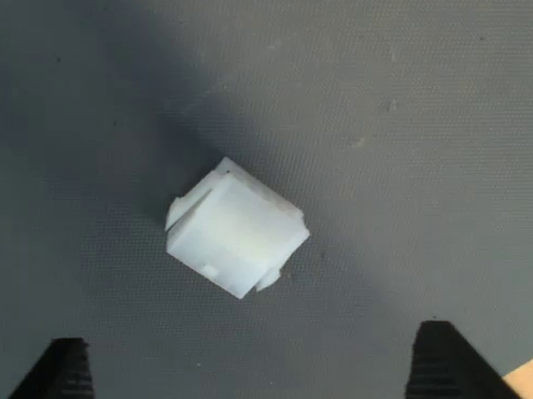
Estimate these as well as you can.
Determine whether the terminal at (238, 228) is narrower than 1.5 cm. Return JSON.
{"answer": false}
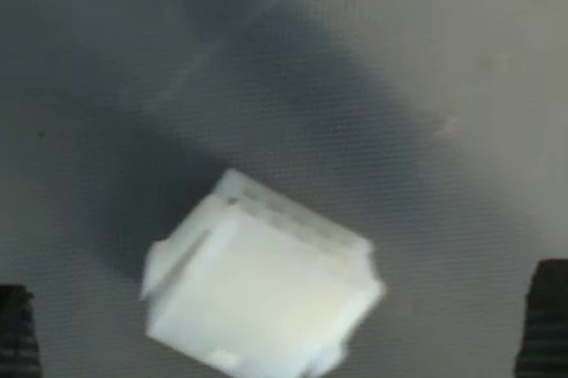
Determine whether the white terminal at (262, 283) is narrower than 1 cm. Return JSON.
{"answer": false}
